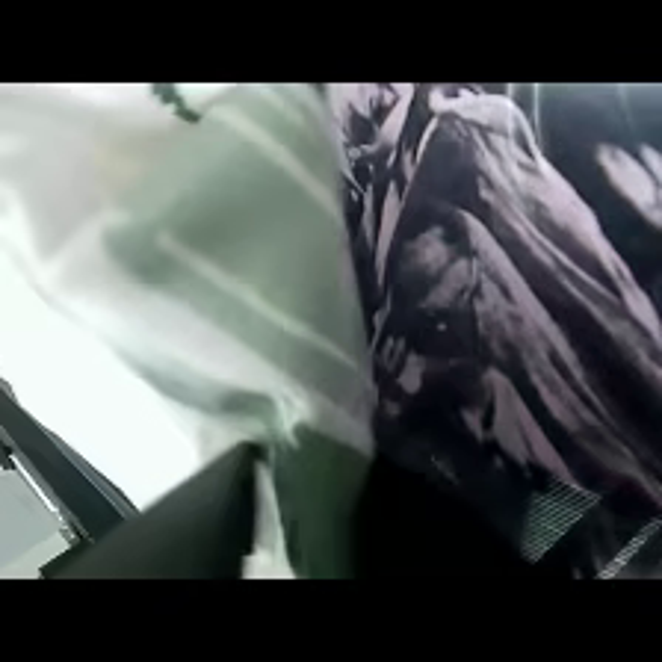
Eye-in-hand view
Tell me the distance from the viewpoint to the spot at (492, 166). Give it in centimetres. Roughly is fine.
12 cm

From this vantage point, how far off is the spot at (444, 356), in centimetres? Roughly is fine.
16 cm

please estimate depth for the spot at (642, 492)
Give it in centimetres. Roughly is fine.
13 cm

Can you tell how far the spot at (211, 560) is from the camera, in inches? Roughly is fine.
5 in

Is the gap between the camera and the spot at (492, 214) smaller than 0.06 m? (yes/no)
no

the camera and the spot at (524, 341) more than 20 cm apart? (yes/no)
no

